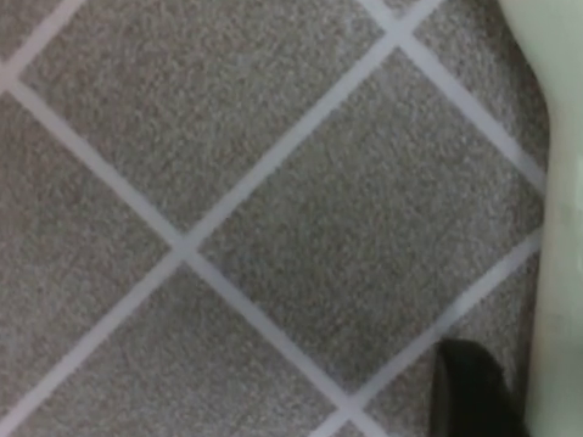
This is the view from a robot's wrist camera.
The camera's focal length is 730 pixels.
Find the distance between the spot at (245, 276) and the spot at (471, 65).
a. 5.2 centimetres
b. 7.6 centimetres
a.
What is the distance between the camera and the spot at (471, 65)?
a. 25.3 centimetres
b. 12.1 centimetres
b.
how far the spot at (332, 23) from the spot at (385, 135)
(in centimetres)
2.0 centimetres
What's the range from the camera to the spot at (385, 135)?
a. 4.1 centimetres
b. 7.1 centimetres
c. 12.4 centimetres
c.
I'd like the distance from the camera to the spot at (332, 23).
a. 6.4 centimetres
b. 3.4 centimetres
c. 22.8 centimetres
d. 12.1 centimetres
d.
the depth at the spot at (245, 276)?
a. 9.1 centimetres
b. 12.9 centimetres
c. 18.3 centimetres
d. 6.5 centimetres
b.
